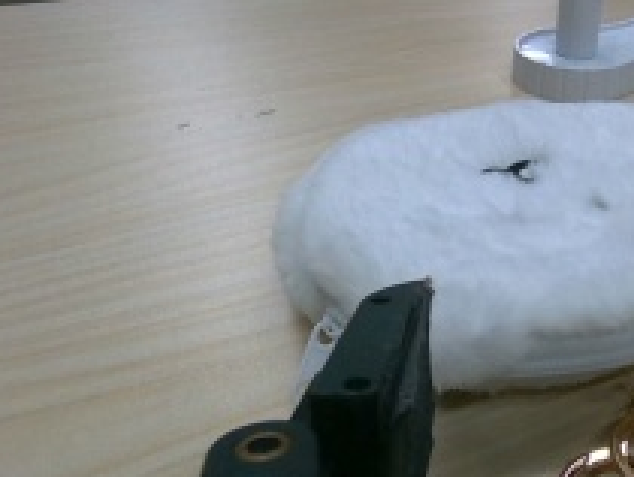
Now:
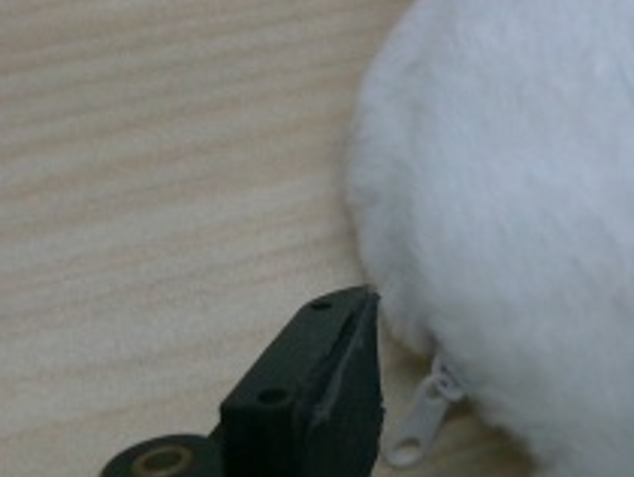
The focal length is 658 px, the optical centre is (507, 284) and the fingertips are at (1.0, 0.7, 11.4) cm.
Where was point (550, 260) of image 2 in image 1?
[403, 233]
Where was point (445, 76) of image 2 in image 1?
[329, 167]
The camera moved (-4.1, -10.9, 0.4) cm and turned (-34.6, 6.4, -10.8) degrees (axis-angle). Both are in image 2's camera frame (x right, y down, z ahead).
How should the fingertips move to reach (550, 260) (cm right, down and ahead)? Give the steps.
Match in image 1: (403, 233)
Lens distortion: small
Corrected for the turn = (403, 233) rotated by (34.6, -6.4, 10.8) degrees = (343, -294)
Shift in y = -294 − 260 = -554 px
Pixels from centre = -294 − 284 = -578 px
Depth = (focal length × move down − pixels from centre × move ahead) ÷ shift = (658 × (-10.9) − (-578) × 0.4) ÷ (-554) = (-7172.2 − (-231.2)) ÷ (-554) = -6941 ÷ (-554) = 12.5 cm
Right of the camera = (x − centre x) × depth ÷ focal length = (550 − 507) × 12.5 ÷ 658 = 0.8 cm
Down from the camera = (y − centre y) × depth ÷ focal length = (260 − 284) × 12.5 ÷ 658 = -0.5 cm
From the fingertips = (right, down, depth) − fingertips = (0.8, -0.5, 12.5) − (1.0, 0.7, 11.4) = (-0.2, -1.2, 1.1) cm
Between the fingers? maybe
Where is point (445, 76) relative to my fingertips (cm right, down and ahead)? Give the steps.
Match in image 1: (329, 167)
Lens distortion: small
Corrected for the turn = (329, 167) rotated by (34.6, -6.4, 10.8) degrees = (238, -451)
Shift in y = -451 − 76 = -527 px
Pixels from centre = -451 − 284 = -735 px
Depth = (focal length × move down − pixels from centre × move ahead) ÷ shift = (658 × (-10.9) − (-735) × 0.4) ÷ (-527) = (-7172.2 − (-294)) ÷ (-527) = -6878.2 ÷ (-527) = 13.1 cm
Right of the camera = (x − centre x) × depth ÷ focal length = (445 − 507) × 13.1 ÷ 658 = -1.2 cm
Down from the camera = (y − centre y) × depth ÷ focal length = (76 − 284) × 13.1 ÷ 658 = -4.1 cm
From the fingertips = (right, down, depth) − fingertips = (-1.2, -4.1, 13.1) − (1.0, 0.7, 11.4) = (-2.2, -4.8, 1.7) cm
Between the fingers? no
